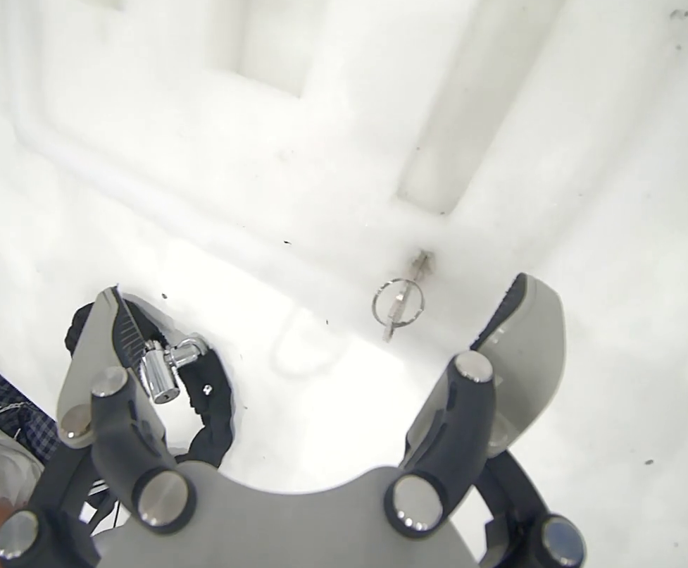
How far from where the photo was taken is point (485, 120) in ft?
0.388

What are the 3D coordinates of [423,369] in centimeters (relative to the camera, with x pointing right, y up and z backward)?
(4.4, -4.9, -19.9)

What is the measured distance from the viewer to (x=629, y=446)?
6.93 inches

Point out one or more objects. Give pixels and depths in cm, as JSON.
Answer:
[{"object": "thin silver key", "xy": [398, 303], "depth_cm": 18.8}]

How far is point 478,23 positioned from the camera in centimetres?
10.8

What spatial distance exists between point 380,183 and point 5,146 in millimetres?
340

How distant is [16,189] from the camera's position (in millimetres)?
261

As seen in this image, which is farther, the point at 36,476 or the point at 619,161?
the point at 36,476

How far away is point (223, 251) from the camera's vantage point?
212 millimetres

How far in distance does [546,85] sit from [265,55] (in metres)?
0.108

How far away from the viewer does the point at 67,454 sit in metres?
0.071

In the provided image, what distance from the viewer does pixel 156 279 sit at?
0.790ft

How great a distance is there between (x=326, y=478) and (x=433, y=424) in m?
0.221

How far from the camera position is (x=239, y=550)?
0.174ft

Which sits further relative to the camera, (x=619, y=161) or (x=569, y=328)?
(x=569, y=328)

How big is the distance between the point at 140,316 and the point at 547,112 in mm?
272

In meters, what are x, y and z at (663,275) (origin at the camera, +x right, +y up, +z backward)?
(0.131, 0.003, -0.144)
